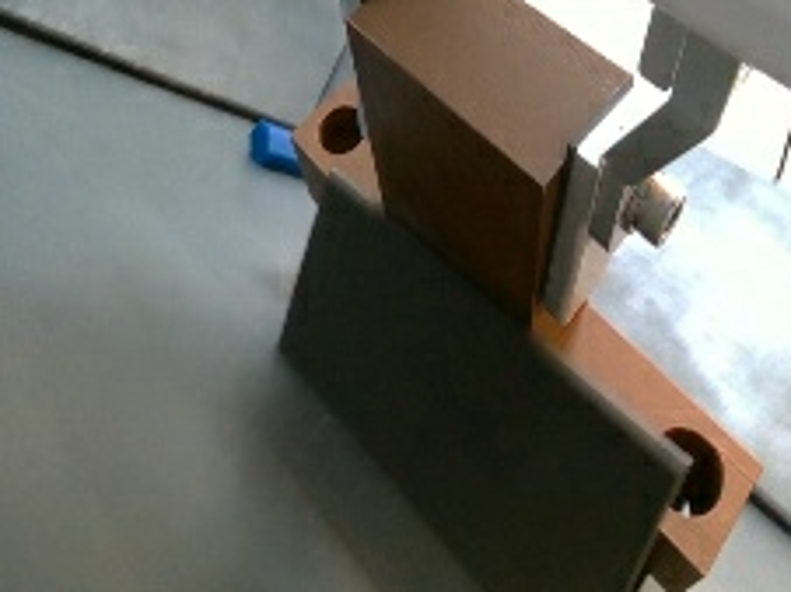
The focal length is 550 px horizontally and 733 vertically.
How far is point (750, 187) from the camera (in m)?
0.42
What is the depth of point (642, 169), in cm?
9.3
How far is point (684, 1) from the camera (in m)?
0.06
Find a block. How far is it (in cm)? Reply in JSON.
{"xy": [474, 99], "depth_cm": 11.2}
